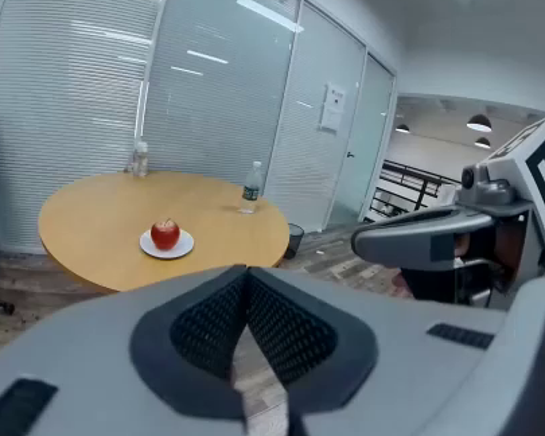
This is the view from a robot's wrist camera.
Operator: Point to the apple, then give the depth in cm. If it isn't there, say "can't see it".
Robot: x=167, y=232, 48.4 cm
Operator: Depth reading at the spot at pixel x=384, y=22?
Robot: 187.3 cm
